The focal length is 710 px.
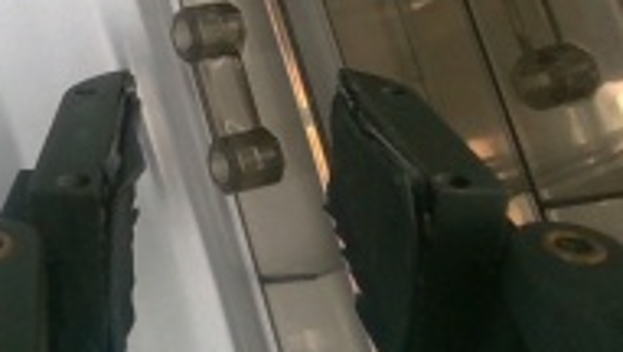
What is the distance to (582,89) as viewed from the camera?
0.446 feet

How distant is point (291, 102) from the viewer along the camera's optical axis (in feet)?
0.54

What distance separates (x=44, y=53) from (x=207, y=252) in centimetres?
5.2

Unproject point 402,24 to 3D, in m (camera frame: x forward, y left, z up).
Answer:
(0.190, -0.023, 0.040)

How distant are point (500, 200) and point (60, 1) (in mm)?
95

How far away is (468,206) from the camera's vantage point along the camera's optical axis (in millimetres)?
77

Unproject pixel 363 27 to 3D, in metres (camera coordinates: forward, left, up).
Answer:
(0.182, -0.013, 0.038)

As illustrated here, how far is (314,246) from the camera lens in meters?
0.16

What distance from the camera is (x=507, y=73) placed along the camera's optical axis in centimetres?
14.0

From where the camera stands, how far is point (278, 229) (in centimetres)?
15.7

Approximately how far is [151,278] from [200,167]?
25mm

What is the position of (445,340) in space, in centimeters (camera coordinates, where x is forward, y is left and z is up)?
(8.1, -1.3, -1.7)

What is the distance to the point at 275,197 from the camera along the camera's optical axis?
0.517ft

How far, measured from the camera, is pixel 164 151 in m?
0.14

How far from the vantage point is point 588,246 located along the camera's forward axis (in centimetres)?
7.6
